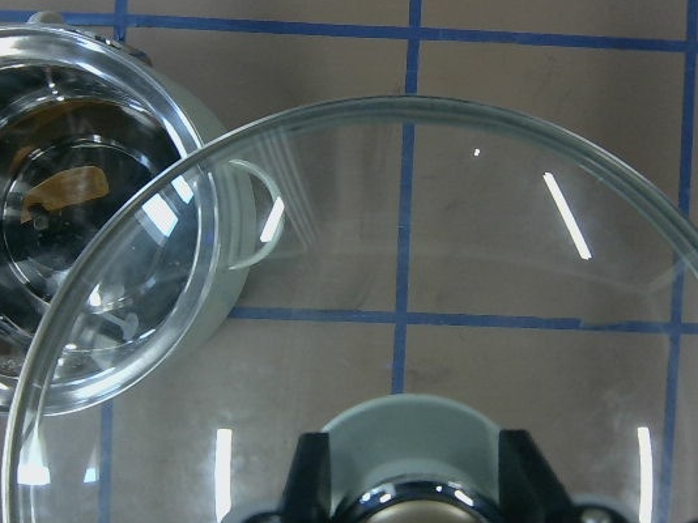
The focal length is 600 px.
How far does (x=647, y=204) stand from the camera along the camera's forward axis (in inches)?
7.54

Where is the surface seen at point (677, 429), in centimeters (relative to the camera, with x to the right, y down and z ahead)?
(27.4, 14.0, 49.9)

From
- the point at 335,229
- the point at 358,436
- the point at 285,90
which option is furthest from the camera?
the point at 285,90

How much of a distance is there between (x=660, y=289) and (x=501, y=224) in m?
0.18

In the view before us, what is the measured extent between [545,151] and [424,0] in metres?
0.34

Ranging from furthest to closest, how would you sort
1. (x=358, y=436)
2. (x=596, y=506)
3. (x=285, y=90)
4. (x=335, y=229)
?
(x=285, y=90) → (x=335, y=229) → (x=358, y=436) → (x=596, y=506)

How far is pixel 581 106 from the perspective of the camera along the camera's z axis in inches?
19.57

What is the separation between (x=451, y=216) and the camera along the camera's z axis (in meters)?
0.48

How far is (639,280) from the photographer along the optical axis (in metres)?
0.50

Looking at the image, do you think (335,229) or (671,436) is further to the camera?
(671,436)

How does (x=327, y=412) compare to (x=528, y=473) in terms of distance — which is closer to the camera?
(x=528, y=473)

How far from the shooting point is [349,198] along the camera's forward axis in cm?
46.2

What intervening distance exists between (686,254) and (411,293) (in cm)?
32.3

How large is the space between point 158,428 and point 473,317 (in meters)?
0.27

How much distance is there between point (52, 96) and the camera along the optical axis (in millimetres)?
434

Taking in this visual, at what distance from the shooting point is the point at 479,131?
201 millimetres

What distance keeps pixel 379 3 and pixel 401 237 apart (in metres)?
0.20

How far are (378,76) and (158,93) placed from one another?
0.643ft

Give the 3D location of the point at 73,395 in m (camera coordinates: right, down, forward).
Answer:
(-0.153, 0.074, 0.345)

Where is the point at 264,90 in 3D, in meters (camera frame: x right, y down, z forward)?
(-0.070, -0.141, 0.498)

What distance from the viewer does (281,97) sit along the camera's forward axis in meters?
0.50

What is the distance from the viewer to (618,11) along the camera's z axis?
490 mm

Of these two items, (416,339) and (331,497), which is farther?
(416,339)
